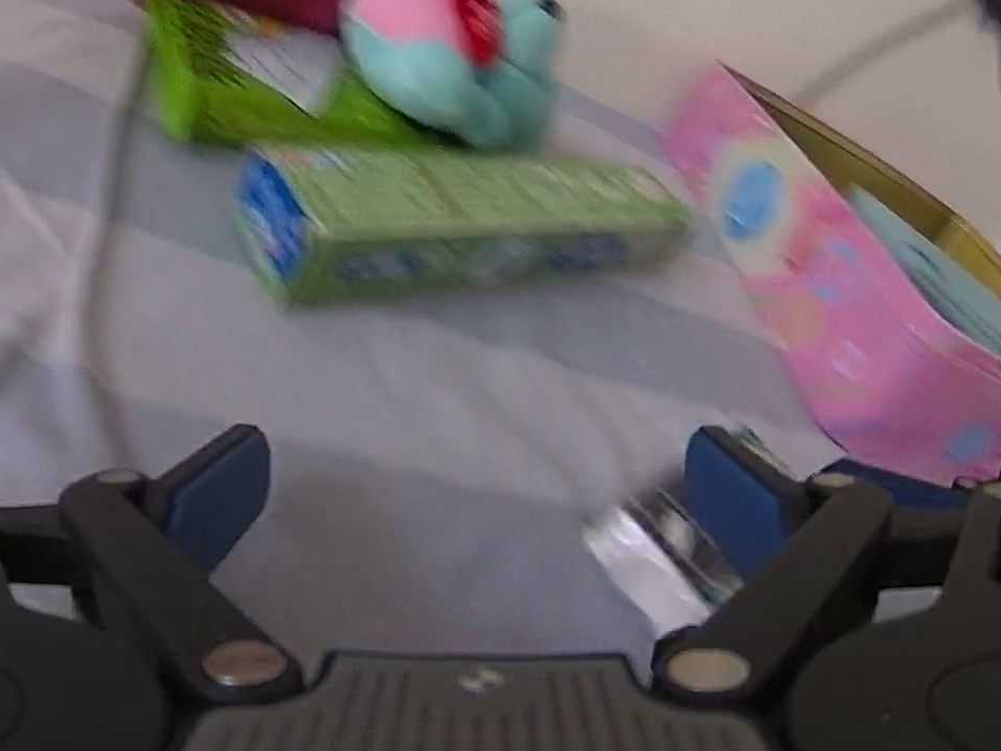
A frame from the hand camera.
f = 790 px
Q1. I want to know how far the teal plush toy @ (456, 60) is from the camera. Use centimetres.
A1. 27 cm

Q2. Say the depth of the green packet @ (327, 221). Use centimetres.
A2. 20 cm

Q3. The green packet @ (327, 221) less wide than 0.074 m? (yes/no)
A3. yes

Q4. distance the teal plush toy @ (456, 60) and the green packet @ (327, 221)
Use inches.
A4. 4 in

